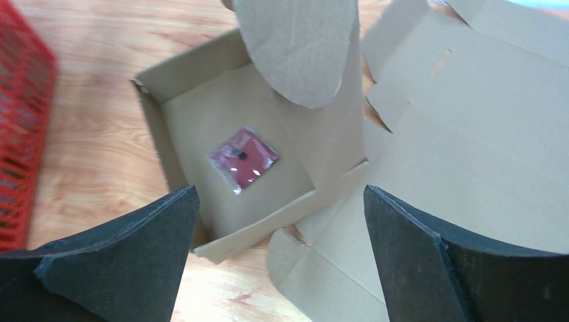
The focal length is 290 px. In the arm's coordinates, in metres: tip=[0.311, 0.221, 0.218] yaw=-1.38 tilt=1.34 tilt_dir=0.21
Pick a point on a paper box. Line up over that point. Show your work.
Paper box: pixel (469, 94)
Where the gripper would land: (292, 252)
Offset right in the picture: about 0.251 m
Offset up in the picture: about 0.208 m
Picture right, in the arm's axes = (cos(yaw), sin(yaw)) = (cos(-1.38), sin(-1.38)) = (0.190, -0.982)
Picture up, in the arm's axes = (-sin(yaw), cos(yaw)) = (0.982, 0.190)
Move = offset right * picture right + offset up * picture up = 0.251 * (0.190, -0.982) + 0.208 * (0.982, 0.190) = (0.252, -0.207) m
Goal = tip + move = (0.311, 0.221) + (0.252, -0.207) = (0.563, 0.014) m
Distance to move = sqrt(0.252^2 + (-0.207)^2) = 0.326 m
Lined up before the move (within 0.02 m)? 0.326 >= 0.02, so no
